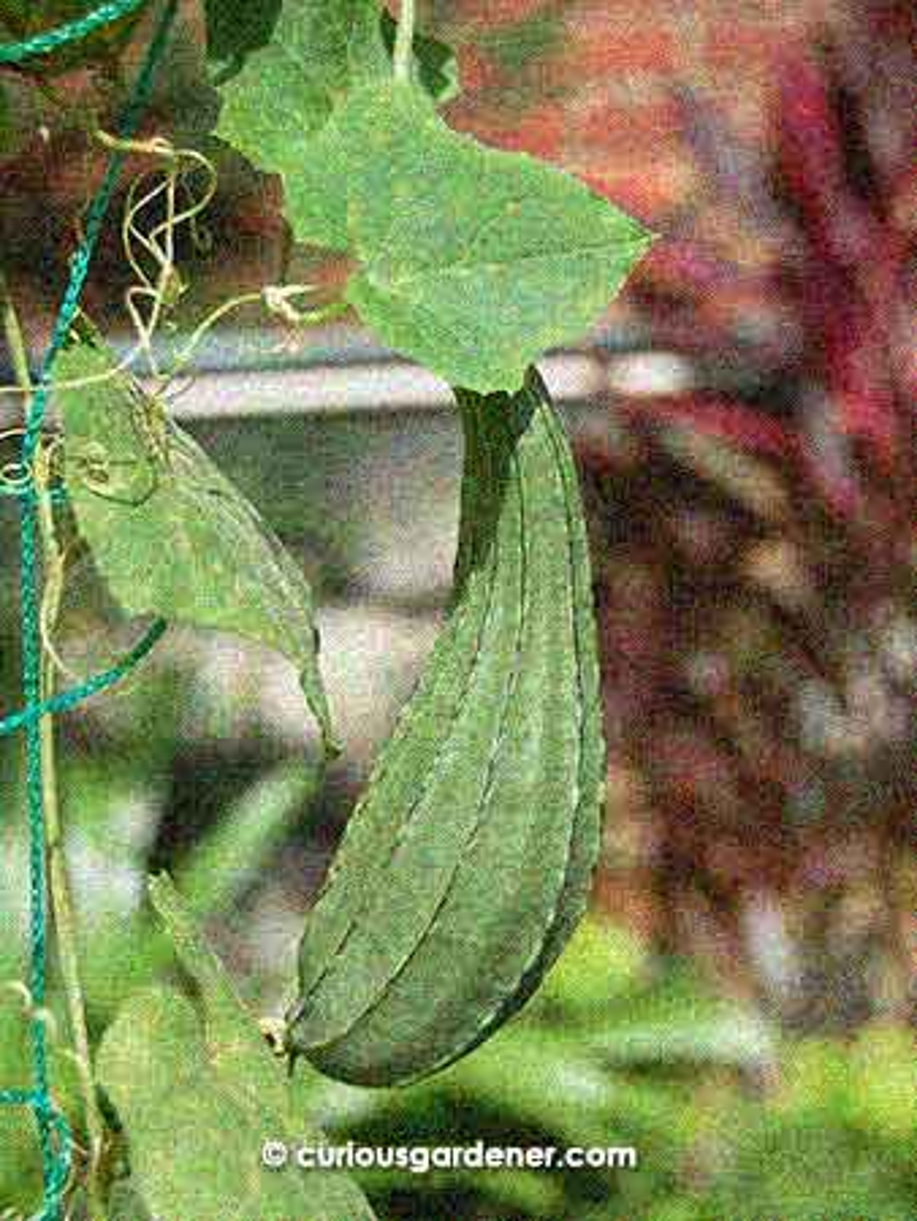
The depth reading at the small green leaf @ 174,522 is 0.87 m.
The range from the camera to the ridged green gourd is 0.91 m.
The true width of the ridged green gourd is 0.06 m.
